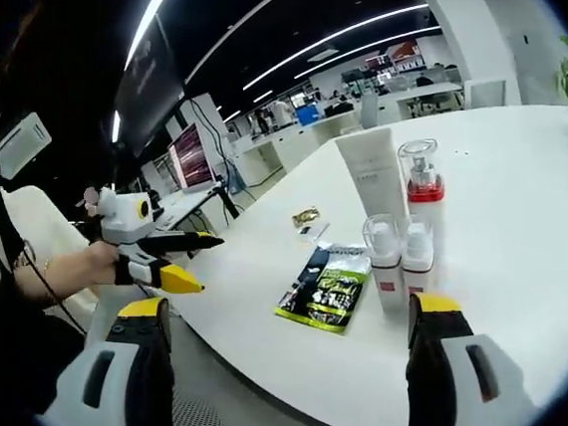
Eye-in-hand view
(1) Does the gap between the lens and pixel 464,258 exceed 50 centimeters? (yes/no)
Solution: no
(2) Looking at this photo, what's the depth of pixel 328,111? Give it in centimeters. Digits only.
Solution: 259.4
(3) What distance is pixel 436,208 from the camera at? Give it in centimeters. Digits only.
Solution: 15.5
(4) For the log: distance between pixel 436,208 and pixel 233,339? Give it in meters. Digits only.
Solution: 0.315
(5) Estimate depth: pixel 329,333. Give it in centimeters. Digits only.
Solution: 22.3
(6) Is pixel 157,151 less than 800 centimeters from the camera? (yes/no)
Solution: yes
